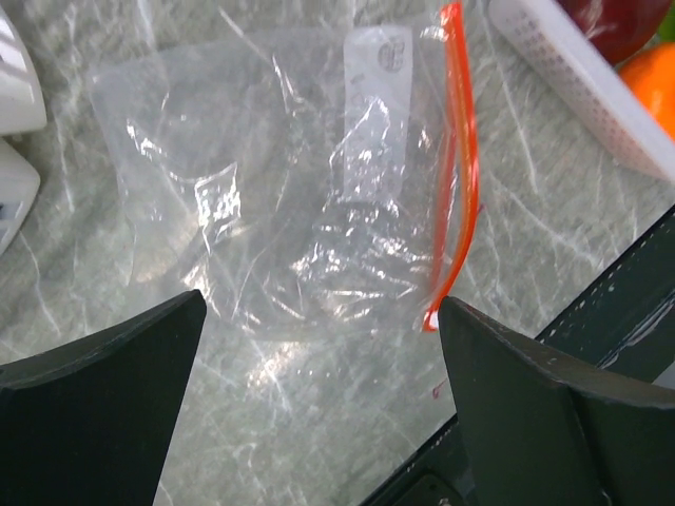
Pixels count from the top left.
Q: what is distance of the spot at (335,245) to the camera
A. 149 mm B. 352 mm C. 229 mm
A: B
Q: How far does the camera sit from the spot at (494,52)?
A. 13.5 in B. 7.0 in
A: A
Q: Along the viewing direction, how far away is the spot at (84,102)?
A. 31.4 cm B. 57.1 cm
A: A
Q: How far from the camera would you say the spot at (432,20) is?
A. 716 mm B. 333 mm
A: B
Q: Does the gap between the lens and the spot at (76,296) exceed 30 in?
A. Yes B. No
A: B
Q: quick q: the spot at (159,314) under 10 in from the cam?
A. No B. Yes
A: B
